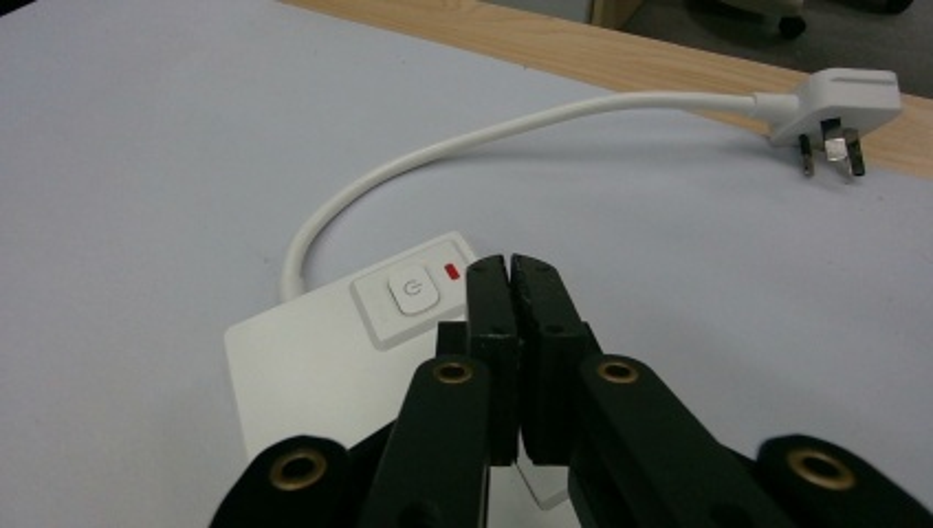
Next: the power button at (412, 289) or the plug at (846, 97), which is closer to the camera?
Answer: power button
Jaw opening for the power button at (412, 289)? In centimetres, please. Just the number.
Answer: 1.2
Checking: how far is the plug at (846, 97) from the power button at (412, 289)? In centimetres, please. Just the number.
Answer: 18.2
